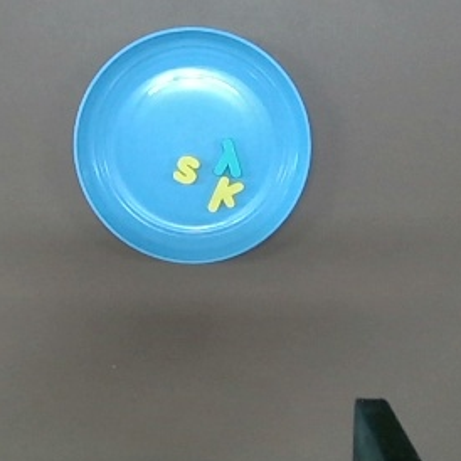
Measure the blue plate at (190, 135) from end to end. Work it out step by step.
Real size ≈ 19.6 cm
Opposite edges: (86, 92), (297, 198)
Apparent size = √((297 − 86)² + (198 − 92)²) = 236 px
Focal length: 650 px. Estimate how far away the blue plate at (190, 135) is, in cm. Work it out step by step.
Depth = focal length × real size ÷ apparent size = 650 × 19.6 ÷ 236 = 54.0 cm
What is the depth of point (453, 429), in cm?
58.7
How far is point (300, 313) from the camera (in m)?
0.579
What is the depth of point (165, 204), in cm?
56.4
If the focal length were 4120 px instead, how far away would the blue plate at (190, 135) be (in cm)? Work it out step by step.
Depth = focal length × real size ÷ apparent size = 4120 × 19.6 ÷ 236 = 342.2 cm
